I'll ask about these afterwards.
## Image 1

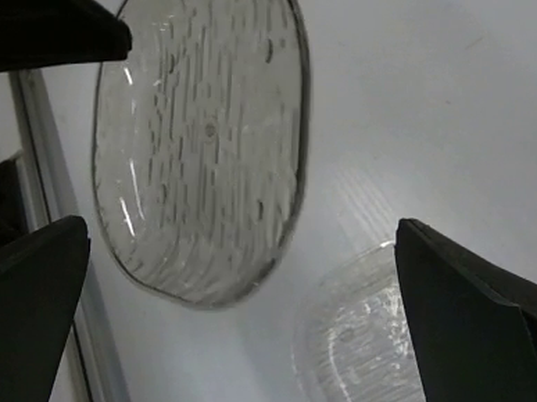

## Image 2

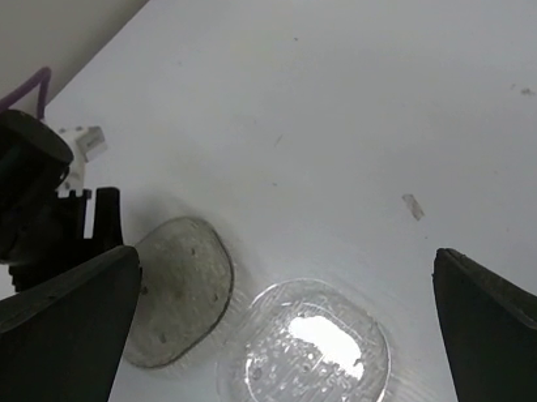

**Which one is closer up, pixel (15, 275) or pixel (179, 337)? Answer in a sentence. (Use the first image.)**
Looking at pixel (15, 275) and pixel (179, 337), what sits nearer the lens is pixel (15, 275).

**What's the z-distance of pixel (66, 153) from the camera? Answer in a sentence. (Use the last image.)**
The photo places pixel (66, 153) at a depth of 38.6 centimetres.

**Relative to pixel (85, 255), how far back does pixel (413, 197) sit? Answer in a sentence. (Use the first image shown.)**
Measured from the camera, pixel (413, 197) sits behind pixel (85, 255) by 25.5 centimetres.

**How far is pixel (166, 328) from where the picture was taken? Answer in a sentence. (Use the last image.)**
Seen from the camera, pixel (166, 328) lies at a depth of 51.4 centimetres.

